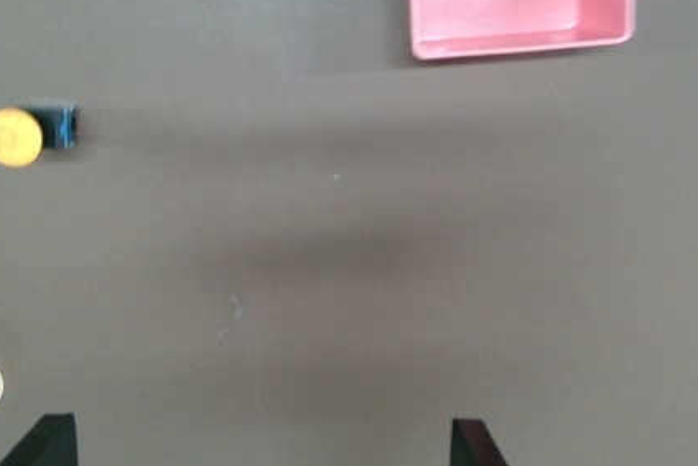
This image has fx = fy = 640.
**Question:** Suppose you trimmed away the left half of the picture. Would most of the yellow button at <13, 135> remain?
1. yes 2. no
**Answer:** 2.

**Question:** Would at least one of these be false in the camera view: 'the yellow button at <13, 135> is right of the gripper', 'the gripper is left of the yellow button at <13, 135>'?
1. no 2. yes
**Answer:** 2.

